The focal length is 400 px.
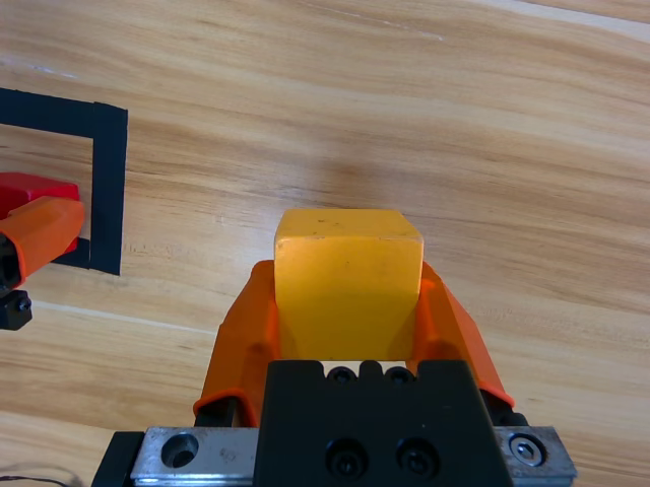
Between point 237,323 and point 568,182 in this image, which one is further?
point 568,182

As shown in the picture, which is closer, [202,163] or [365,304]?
[365,304]

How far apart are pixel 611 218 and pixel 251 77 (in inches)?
8.86

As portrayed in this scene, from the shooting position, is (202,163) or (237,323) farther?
(202,163)

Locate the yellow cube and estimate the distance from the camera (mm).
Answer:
[347,269], 113 mm

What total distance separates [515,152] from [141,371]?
10.89 inches

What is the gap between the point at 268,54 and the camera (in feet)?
0.712

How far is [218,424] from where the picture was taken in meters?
0.081

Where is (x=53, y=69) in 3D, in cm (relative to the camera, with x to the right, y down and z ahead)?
(-15.4, -10.4, 22.3)

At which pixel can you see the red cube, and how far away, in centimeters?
(35, 189), 20.5 centimeters

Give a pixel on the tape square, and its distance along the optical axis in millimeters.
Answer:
(106, 189), 240 millimeters

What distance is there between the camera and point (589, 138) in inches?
8.73

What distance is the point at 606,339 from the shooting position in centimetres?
25.4

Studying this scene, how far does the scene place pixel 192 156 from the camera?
0.233 metres

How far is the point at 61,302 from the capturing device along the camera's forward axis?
0.855ft

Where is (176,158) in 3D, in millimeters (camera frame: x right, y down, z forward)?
(-88, -55, 234)

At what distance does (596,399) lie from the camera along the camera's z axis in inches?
10.44

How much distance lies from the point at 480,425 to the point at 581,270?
219 millimetres

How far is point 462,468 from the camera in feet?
0.200

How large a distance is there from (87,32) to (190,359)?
0.671 feet
